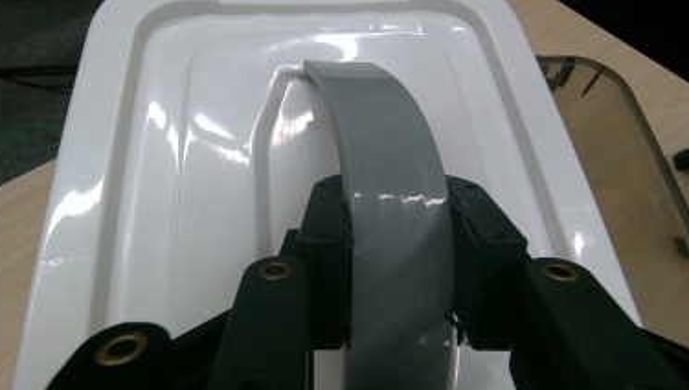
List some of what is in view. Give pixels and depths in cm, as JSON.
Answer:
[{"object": "white plastic lid", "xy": [184, 170], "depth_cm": 15.5}]

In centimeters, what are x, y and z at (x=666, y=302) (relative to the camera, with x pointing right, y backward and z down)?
(19.5, -23.2, 6.5)

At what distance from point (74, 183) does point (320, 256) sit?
94 millimetres

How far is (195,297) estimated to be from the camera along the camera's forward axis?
124mm

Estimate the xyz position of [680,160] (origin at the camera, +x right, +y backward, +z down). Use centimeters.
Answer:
(33.9, -38.4, -3.4)

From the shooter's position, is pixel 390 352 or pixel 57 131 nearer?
pixel 390 352

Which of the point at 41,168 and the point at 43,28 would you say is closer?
the point at 41,168

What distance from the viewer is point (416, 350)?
0.08 metres

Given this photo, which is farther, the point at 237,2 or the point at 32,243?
the point at 32,243

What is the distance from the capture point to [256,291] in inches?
2.60

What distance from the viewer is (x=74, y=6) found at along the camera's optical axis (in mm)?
1487

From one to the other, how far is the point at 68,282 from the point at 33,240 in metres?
0.33

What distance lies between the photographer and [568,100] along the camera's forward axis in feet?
1.01

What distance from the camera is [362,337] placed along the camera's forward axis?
0.266 feet

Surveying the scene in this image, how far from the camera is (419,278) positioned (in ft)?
0.27

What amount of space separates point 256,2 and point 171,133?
0.07 m

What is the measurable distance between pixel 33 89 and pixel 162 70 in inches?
57.73

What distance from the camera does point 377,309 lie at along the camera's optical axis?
0.267 feet
